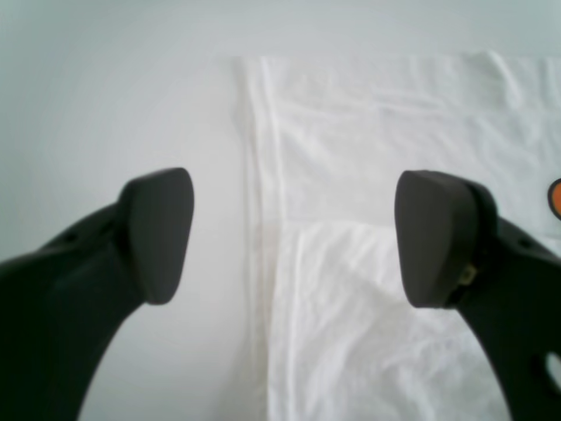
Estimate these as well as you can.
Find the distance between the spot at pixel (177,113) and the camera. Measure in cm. The depth is 26 cm.
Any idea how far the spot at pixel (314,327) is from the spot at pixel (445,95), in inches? Around 8 in, point to point.
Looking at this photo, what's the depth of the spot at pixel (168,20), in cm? Roughly 27 cm.
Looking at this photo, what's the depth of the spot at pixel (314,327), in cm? Depth: 22 cm.
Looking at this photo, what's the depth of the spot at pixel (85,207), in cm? 23 cm, roughly.
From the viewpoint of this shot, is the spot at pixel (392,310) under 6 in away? no
